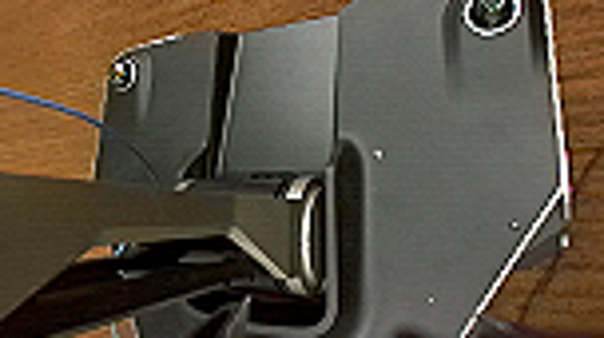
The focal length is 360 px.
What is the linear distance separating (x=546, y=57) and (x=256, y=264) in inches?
14.14

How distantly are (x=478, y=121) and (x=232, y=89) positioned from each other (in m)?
0.34

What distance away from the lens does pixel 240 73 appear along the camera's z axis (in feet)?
1.81

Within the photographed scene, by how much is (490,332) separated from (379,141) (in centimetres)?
31.6

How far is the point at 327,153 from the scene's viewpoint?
463 millimetres

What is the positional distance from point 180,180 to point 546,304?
581mm

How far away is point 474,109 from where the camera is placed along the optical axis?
38.7cm

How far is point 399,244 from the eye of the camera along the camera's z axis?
1.267ft

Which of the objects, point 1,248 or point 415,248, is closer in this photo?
point 1,248

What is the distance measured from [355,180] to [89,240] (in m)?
0.29

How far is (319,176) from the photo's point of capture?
387mm

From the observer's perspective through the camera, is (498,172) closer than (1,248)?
No

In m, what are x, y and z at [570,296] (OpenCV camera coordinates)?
(0.403, 0.192, 0.538)

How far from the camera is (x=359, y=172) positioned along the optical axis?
0.41 m

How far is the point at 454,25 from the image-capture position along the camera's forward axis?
0.41 metres

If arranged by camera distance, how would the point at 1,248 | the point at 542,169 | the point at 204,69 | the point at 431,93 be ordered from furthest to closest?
the point at 204,69
the point at 431,93
the point at 542,169
the point at 1,248

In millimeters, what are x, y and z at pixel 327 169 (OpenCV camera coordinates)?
(28, 0, 385)

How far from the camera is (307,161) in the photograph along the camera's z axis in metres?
0.47

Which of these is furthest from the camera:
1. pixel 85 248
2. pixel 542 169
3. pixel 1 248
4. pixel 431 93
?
pixel 431 93

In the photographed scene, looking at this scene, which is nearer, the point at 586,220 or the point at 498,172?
the point at 498,172

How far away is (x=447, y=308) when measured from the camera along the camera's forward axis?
36.4 cm

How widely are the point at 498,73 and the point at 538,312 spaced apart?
0.40m

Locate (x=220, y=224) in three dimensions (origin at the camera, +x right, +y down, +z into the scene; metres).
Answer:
(-0.058, 0.040, 0.259)
